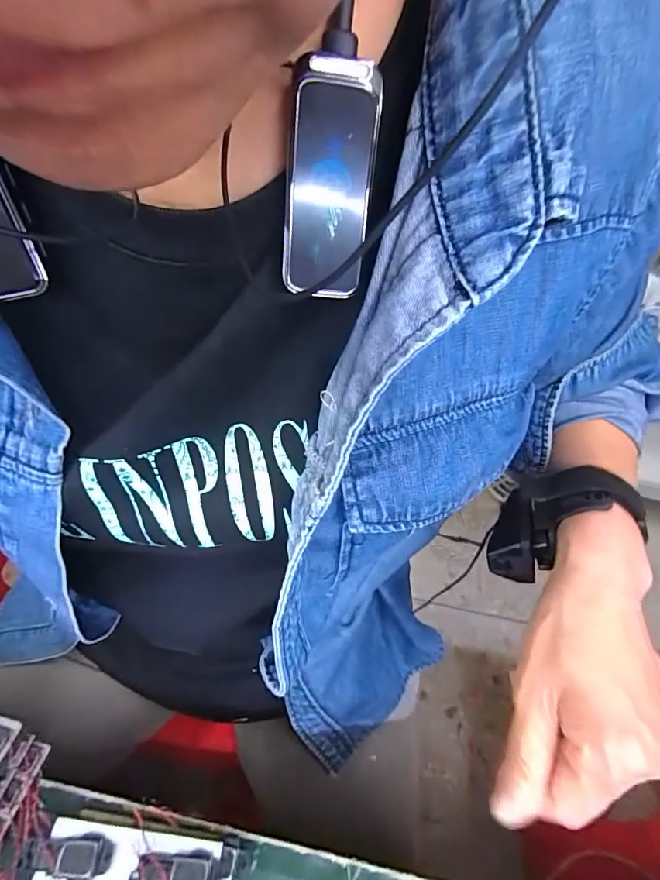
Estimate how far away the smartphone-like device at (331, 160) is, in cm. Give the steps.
Opposite edges: (342, 57), (320, 298)
Physical span ≈ 7.6 cm
Apparent span = √((342 − 320)² + (298 − 57)²) = 242 px
Focal length ≈ 450 px
Distance from the camera = focal length × physical span ÷ apparent span = 450 × 7.6 ÷ 242 = 14.1 cm
